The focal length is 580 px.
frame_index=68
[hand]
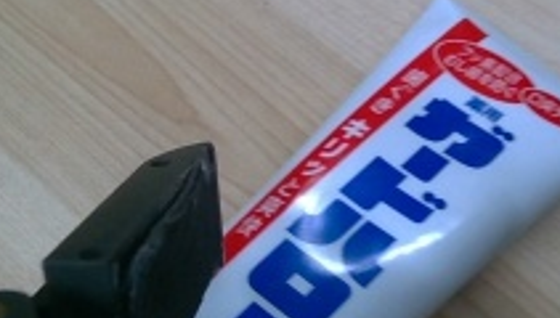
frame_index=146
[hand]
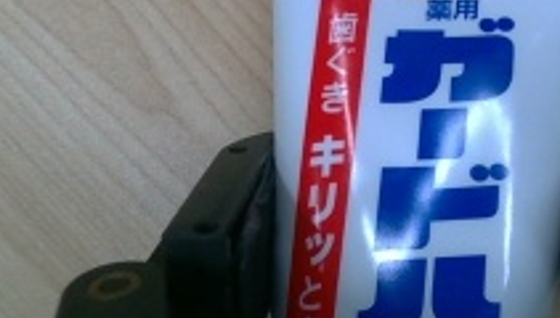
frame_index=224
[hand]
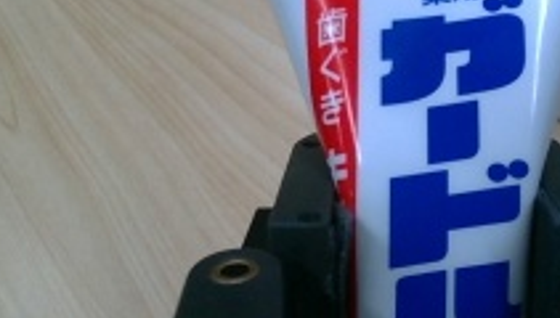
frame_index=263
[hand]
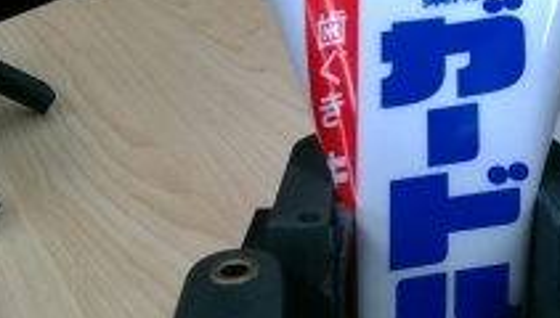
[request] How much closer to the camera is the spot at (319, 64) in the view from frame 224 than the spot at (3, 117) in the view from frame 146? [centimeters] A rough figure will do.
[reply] 4 cm.
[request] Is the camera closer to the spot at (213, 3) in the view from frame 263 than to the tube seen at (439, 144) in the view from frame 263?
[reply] No.
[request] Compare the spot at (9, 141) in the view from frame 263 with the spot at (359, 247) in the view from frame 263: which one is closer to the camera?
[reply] The spot at (359, 247) in the view from frame 263.
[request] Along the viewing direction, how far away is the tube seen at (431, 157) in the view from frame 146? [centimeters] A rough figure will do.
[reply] Around 8 cm.
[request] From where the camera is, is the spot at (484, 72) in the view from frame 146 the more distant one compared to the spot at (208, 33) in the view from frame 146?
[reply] No.
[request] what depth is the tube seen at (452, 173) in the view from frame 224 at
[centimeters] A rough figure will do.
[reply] Around 8 cm.
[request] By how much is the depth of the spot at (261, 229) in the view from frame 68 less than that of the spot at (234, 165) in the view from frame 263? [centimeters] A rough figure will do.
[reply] 24 cm.
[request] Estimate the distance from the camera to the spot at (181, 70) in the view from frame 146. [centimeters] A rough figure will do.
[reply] Around 11 cm.
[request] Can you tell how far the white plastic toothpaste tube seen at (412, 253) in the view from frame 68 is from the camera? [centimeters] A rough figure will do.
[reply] Around 12 cm.
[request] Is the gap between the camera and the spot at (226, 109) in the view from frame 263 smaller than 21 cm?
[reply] No.
